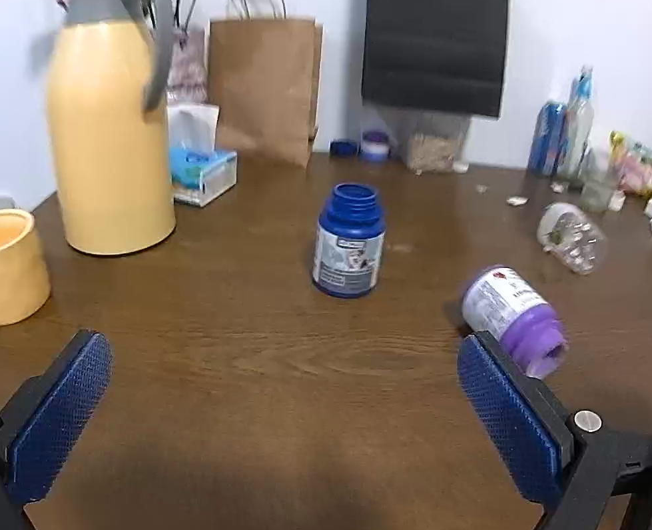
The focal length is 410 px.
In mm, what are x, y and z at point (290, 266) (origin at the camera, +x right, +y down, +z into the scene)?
(-37, 1, 438)

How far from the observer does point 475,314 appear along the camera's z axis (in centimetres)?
33.9

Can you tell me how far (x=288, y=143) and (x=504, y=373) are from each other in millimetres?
663

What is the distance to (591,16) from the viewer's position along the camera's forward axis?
661mm

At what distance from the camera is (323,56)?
0.71 m

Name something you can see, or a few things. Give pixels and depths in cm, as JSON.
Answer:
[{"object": "counter", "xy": [286, 509], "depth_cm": 21.4}]

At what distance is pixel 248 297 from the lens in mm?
386

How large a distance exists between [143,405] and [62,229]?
0.31 m

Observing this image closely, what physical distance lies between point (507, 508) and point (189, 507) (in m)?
0.20

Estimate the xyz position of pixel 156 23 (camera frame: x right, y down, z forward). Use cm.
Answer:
(-14.8, -21.2, 29.6)

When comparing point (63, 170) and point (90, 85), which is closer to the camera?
point (90, 85)

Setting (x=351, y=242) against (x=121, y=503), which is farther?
(x=351, y=242)

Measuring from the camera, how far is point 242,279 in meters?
0.41

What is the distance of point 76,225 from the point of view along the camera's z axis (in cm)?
38.7

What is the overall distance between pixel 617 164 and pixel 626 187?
6.3cm

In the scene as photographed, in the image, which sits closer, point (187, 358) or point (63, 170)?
point (187, 358)

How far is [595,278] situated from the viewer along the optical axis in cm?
47.0

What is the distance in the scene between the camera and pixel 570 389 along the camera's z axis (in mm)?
307
